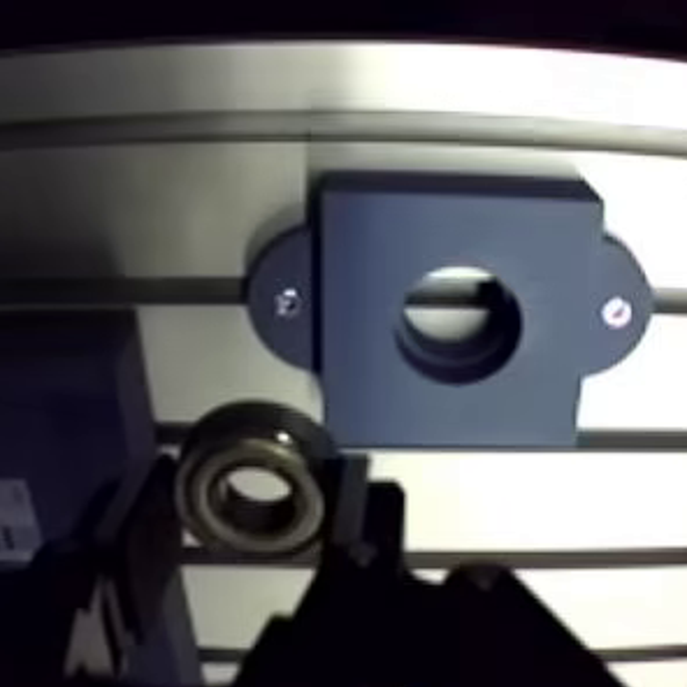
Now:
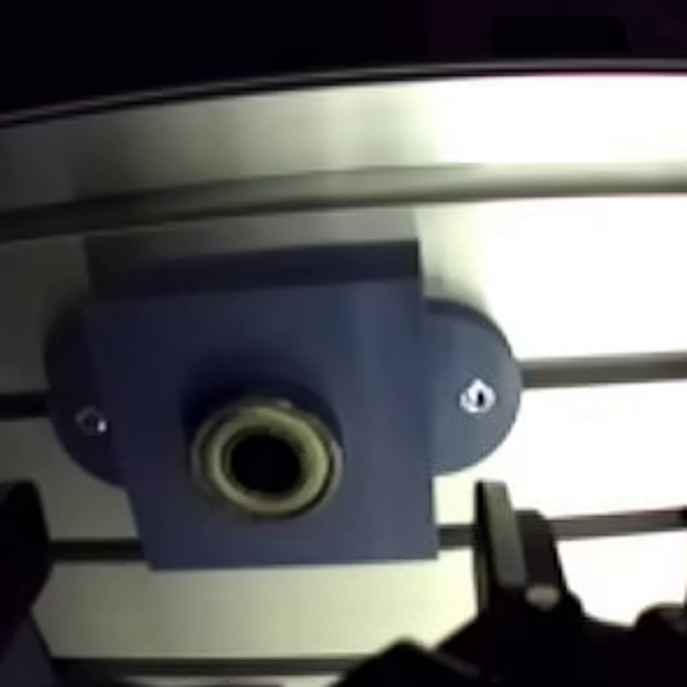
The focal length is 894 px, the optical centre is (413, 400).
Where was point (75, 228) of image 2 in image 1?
[297, 136]
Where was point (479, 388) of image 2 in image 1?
[618, 304]
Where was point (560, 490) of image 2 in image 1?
[668, 406]
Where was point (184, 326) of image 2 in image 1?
[410, 220]
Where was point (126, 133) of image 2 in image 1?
[362, 61]
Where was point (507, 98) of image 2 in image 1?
[667, 77]
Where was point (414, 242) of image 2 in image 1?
[583, 181]
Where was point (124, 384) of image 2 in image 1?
[346, 265]
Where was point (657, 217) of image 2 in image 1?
out of view
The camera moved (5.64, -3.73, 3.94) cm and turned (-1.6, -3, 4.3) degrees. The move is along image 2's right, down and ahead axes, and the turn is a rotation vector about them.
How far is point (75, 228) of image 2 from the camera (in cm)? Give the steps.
In image 1: (297, 136)
Lens distortion: too large to triangulate
Depth by eye ≈ 20.3 cm
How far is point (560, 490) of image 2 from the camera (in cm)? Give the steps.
In image 1: (668, 406)
Lens distortion: too large to triangulate
Depth by eye ≈ 23.9 cm
